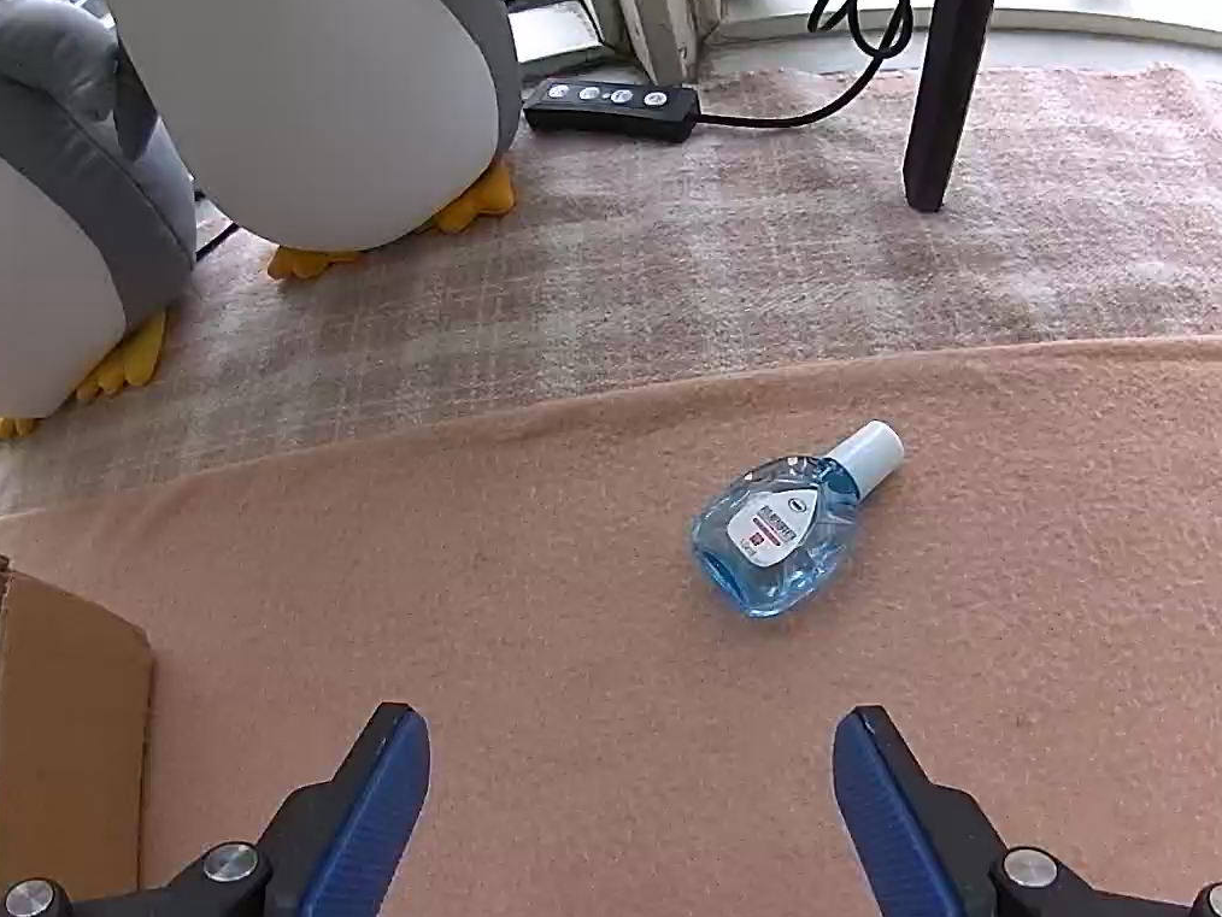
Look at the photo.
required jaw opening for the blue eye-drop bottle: 27 mm.
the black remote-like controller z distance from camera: 240 mm.
